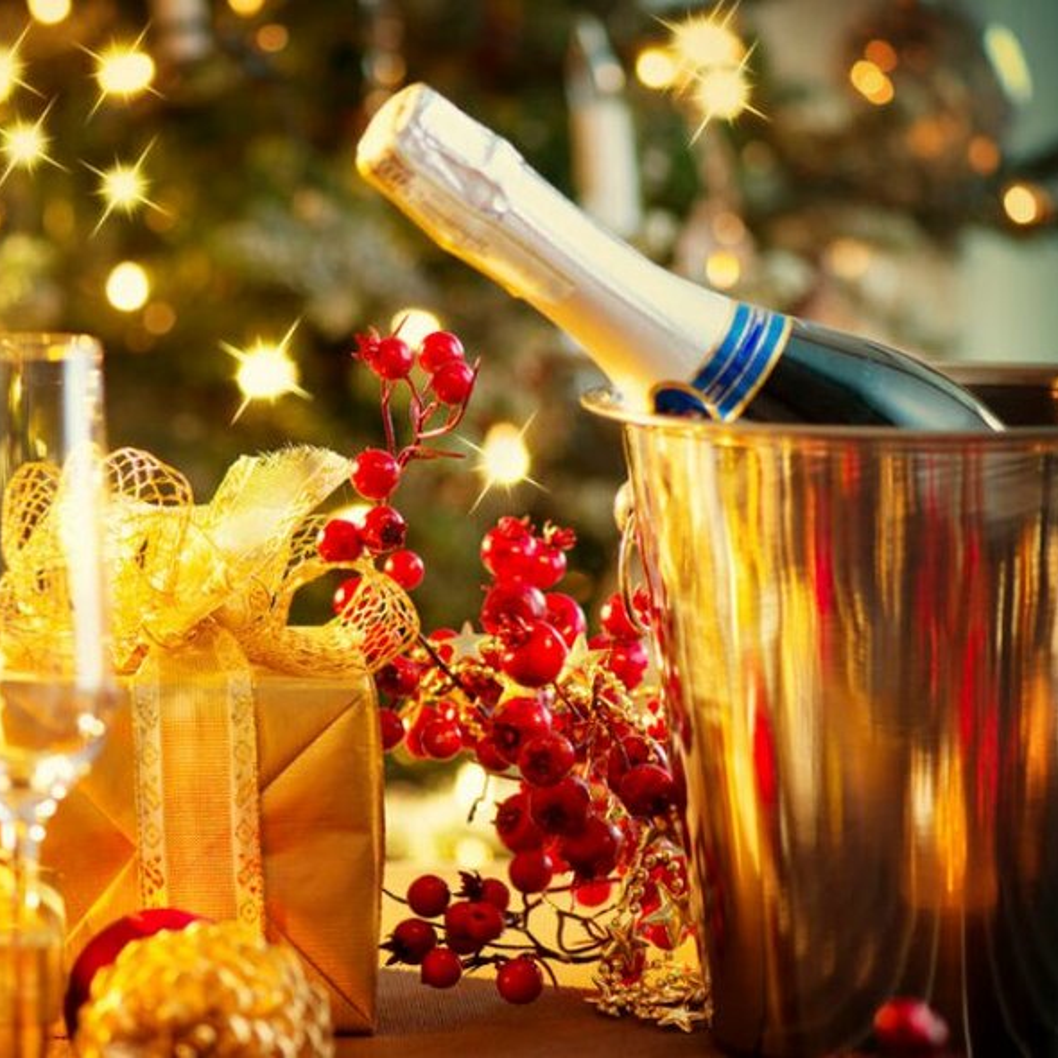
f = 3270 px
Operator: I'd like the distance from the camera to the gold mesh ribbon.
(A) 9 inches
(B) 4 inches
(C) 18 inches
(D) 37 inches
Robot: (D)
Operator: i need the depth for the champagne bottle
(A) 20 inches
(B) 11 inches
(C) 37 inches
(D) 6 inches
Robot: (C)
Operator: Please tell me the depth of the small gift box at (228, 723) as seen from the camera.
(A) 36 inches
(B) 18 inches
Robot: (A)
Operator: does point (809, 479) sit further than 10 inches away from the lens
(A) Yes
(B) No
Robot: (A)
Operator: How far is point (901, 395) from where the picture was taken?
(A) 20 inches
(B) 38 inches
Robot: (B)
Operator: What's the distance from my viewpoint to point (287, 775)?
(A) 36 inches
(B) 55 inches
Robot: (A)
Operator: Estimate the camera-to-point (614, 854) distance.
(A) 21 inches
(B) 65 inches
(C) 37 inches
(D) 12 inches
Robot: (C)
